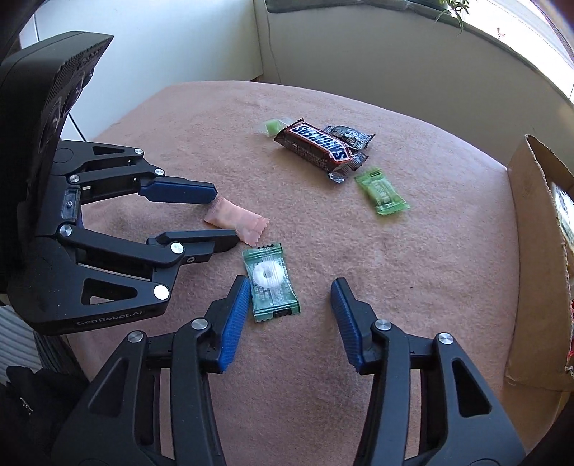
The z-distance from the camera to the point at (341,264) is 13.1 cm.
Seen from the camera, of the point at (385,180) and the point at (408,287) the further one is the point at (385,180).
Going straight from the point at (331,108) to the point at (116,332) covers 30.5 cm.
From the point at (408,287) to the point at (281,132) it is 16.0 cm.
Measured from the camera, the point at (116,332) is 10.8 cm away.
